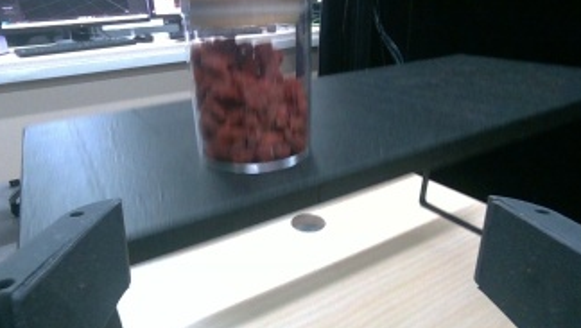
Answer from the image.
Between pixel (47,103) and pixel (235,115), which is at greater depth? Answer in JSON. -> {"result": "pixel (47,103)"}
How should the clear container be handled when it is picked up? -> It should be grasped gently but securely around its sides and kept upright.
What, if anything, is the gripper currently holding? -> Nothing; the gripper is empty.
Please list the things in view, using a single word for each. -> Jar, shelf, table, gripper, monitor, keyboard
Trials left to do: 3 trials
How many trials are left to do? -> There are 3 trials left to do.
